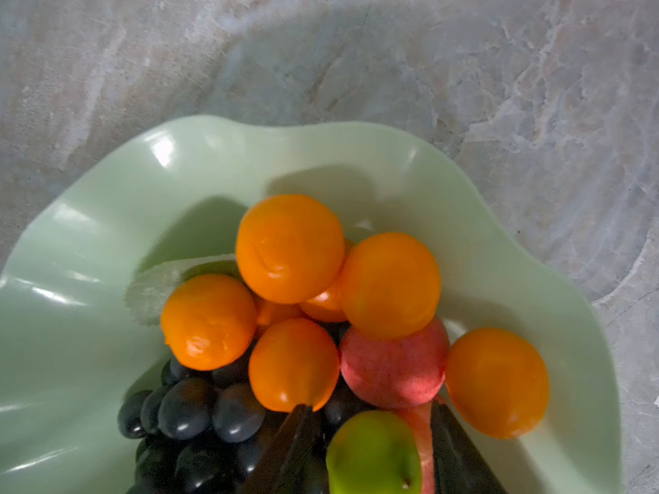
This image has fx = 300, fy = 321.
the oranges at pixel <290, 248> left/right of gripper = left
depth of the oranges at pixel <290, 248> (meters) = 0.08
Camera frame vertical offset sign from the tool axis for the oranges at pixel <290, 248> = up
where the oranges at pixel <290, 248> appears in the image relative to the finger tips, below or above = above
